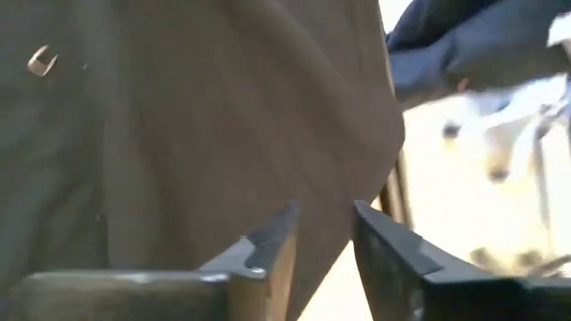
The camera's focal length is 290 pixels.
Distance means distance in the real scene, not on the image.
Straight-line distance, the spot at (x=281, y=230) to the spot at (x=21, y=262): 13.9 centimeters.
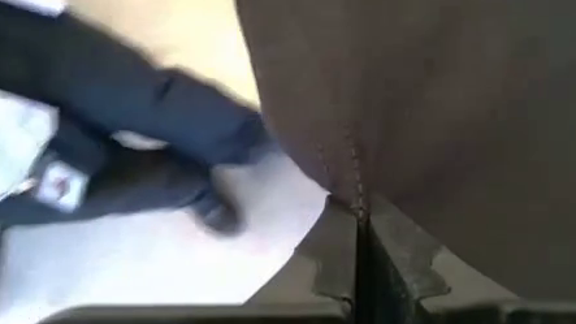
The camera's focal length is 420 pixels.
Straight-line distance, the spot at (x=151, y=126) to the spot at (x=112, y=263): 63.3 centimeters.
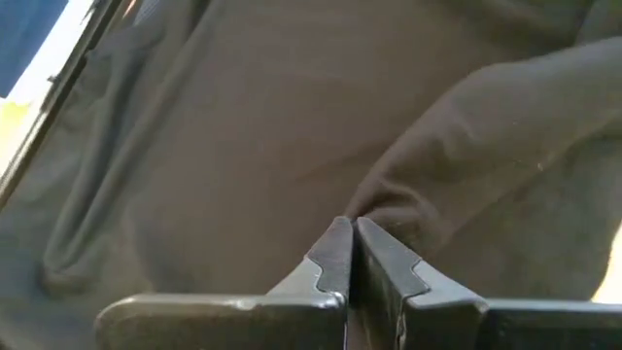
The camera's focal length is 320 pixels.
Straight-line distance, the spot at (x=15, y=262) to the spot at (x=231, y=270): 27.1 centimeters.
